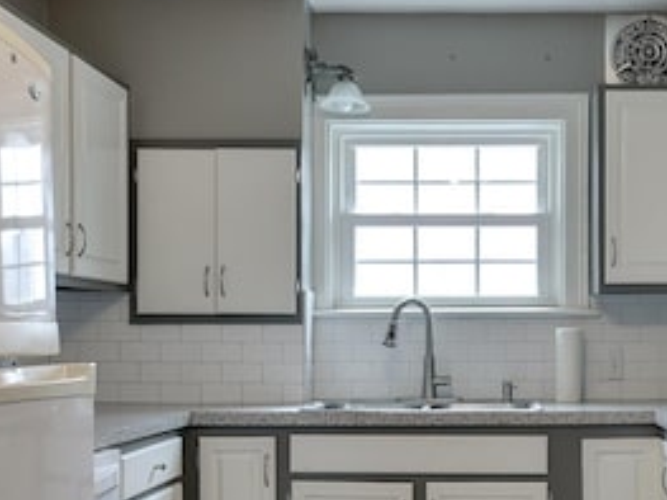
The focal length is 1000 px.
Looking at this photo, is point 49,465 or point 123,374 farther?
point 123,374

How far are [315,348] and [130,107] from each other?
1.12 m

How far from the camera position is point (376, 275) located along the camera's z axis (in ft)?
13.2

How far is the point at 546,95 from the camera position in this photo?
387 centimetres

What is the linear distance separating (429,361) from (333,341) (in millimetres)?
403

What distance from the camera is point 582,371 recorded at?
11.9ft

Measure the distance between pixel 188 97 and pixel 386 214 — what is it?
0.85 m

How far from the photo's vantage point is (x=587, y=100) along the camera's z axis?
3.83 meters

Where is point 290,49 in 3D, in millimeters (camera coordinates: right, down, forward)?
(-143, -731, 3826)

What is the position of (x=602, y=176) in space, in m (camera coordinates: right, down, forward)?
(0.98, -0.27, 3.59)

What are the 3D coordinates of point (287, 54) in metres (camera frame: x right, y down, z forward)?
(-0.15, -0.71, 3.83)

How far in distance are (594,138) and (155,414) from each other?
6.20 feet

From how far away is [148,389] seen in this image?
3851 mm

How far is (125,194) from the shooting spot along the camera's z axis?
3.79 metres

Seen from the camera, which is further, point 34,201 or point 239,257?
point 239,257

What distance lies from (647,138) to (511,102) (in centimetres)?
58

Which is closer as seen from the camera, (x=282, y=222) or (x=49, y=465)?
(x=49, y=465)

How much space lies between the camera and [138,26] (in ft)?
12.9

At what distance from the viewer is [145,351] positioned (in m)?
3.86

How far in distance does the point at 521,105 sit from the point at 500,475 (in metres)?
1.49

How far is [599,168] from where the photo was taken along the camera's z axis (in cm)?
361
